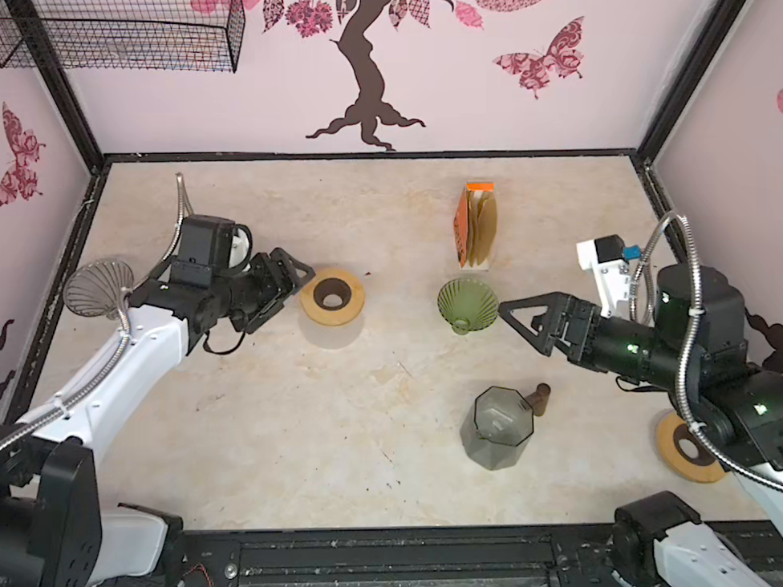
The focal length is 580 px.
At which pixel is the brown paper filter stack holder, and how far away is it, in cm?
(476, 209), 104.5 cm
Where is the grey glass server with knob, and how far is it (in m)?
(498, 426), 0.920 m
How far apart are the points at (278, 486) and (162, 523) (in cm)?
20.8
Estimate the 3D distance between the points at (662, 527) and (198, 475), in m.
0.597
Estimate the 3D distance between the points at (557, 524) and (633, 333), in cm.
37.0
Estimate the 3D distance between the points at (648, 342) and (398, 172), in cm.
69.5
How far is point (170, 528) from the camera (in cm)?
66.0
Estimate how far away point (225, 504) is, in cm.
80.9
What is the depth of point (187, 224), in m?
0.669
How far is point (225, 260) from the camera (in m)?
0.693
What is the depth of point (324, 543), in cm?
78.4
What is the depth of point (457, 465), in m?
0.843
